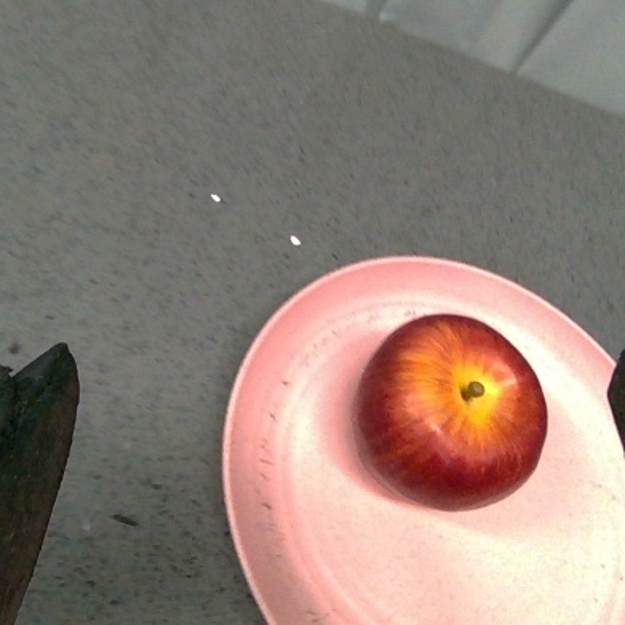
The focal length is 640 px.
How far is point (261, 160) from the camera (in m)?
0.41
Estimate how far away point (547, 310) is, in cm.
34.5
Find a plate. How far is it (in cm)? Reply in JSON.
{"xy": [298, 518], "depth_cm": 27.2}
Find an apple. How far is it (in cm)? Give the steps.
Pixel: (451, 406)
Opposite edges: (420, 318), (481, 502)
Span in pixels = sqrt((481 - 420)**2 + (502 - 318)**2) = 194 px
Actual span ~ 7.5 cm
Depth = focal length * actual span / span in pixels = 640 * 7.5 / 194 = 24.7 cm
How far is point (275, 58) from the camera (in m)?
0.48
